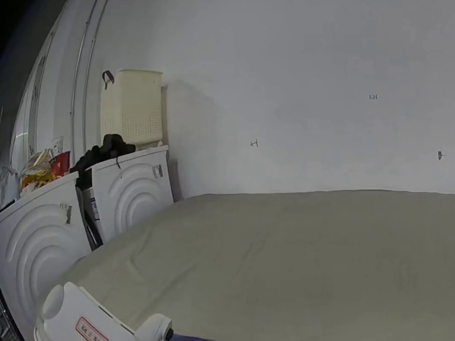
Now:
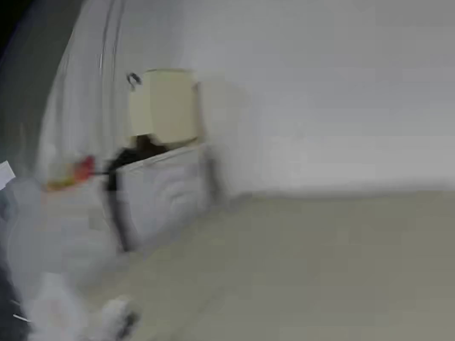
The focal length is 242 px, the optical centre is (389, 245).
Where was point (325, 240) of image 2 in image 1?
[272, 232]
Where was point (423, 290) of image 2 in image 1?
[348, 270]
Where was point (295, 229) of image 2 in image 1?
[248, 223]
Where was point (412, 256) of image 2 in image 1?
[345, 243]
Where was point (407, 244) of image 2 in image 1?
[344, 233]
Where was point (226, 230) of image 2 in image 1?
[188, 228]
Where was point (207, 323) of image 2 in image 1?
[169, 304]
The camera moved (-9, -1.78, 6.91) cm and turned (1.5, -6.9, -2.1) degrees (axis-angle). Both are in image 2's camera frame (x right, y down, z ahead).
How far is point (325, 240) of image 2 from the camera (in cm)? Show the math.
Same point in image 1: (272, 232)
Lens distortion: too large to triangulate
Estimated depth ~ 65.1 cm
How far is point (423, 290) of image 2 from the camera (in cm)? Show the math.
Same point in image 1: (348, 270)
Lens distortion: small
With the camera's turn undone = (348, 270) rotated by (-1.5, 6.9, 2.1) degrees = (376, 275)
Parallax in x = 376 - 423 = -47 px
Pixels from centre = 376 - 389 = -13 px
Depth = (focal length * move right - pixels from centre * move ahead) / parallax = (242 * (-9) - (-13) * 6.91) / (-47) = (-2178 - (-89.83)) / (-47) = -2088.17 / (-47) = 44.4 cm
